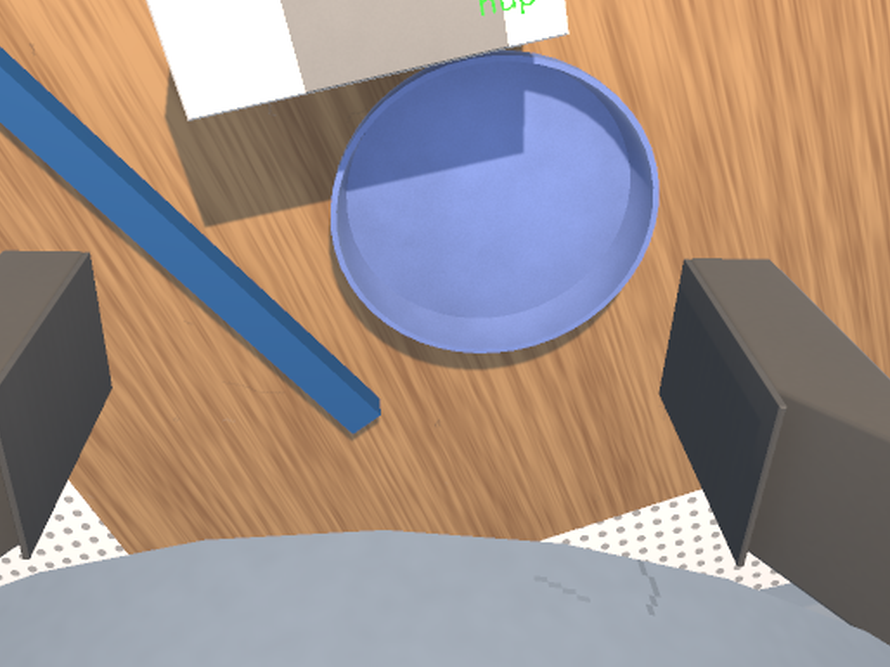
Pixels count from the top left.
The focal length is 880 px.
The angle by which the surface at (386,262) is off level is 0°.
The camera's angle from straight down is 34°.
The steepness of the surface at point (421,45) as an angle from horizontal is 0°.
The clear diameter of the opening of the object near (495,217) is 4 inches.
